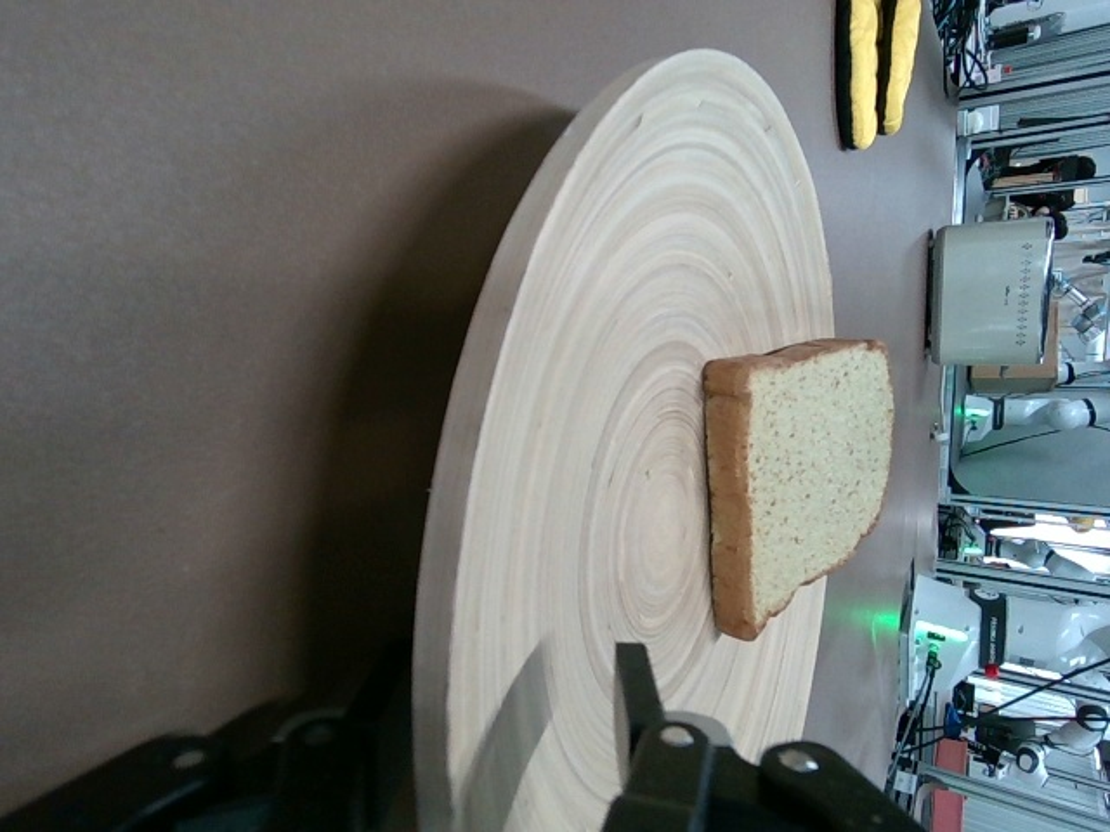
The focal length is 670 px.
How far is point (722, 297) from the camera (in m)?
0.258
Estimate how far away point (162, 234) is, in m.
0.104
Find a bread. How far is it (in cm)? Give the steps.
Pixel: (800, 416)
Endpoints: (795, 345), (806, 583)
Size in the image = sqrt((806 - 795)**2 + (583 - 345)**2) = 238 px
True size ~ 10.7 cm
Distance = focal length * true size / size in the image = 670 * 10.7 / 238 = 30.1 cm
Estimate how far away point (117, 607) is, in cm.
10.1
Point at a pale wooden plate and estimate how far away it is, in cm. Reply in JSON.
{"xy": [661, 250], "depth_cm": 20.5}
